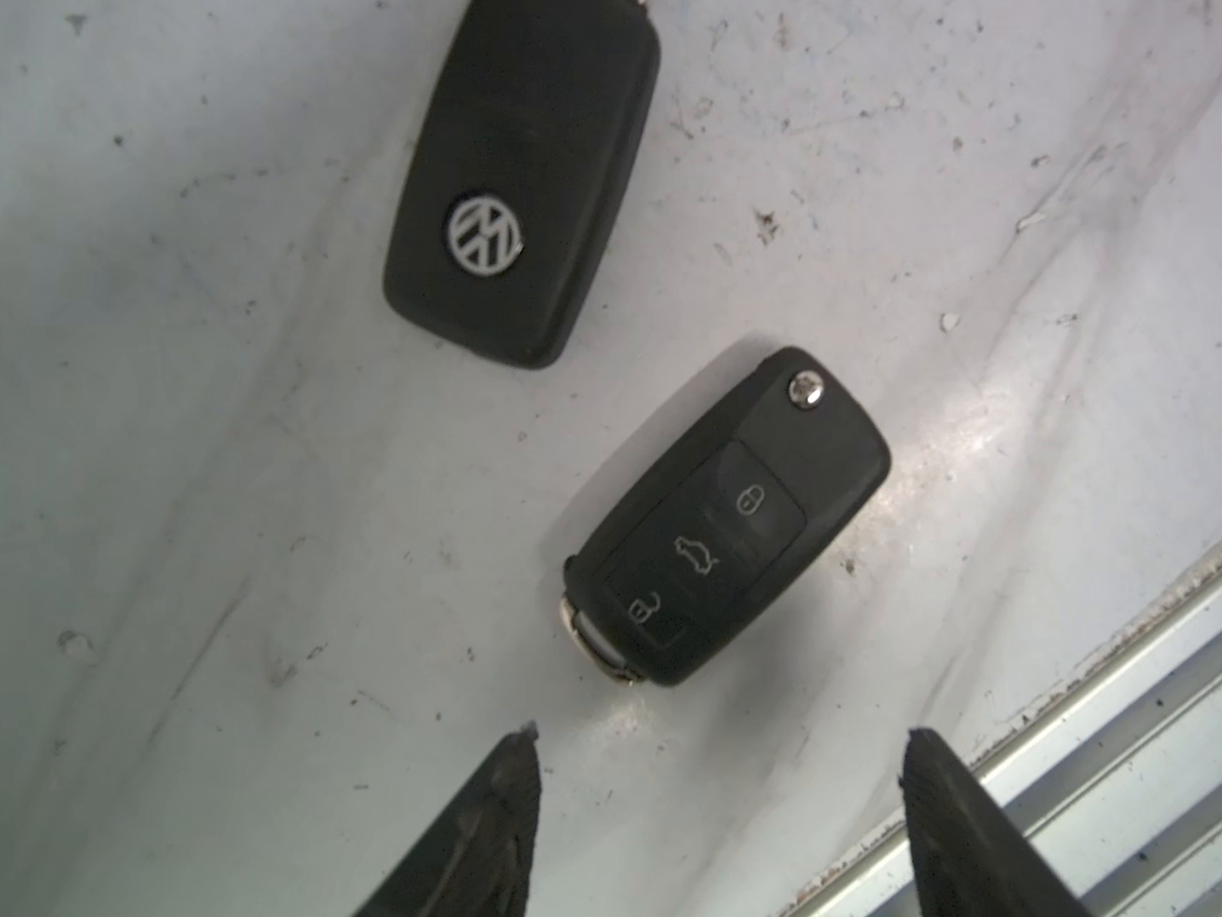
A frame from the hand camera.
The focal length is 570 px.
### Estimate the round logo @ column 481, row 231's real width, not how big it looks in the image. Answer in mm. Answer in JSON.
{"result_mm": 12}

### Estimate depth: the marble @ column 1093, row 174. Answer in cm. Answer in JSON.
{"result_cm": 11.6}

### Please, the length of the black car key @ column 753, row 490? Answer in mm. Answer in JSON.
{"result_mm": 71}

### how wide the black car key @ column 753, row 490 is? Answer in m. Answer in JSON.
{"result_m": 0.031}

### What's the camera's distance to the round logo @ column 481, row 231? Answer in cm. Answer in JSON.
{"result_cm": 9.4}

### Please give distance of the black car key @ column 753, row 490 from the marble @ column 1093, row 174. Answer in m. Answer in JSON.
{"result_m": 0.093}

